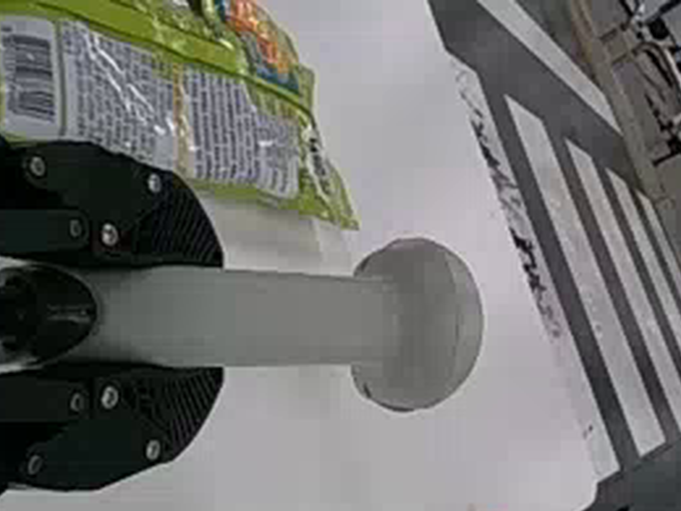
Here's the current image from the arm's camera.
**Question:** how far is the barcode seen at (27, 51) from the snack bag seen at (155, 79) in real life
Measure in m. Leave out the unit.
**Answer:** 0.054

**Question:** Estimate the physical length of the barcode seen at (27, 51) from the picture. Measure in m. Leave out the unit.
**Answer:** 0.033

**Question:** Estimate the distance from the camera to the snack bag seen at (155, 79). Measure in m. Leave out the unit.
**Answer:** 0.268

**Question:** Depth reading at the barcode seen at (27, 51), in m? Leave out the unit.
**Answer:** 0.227

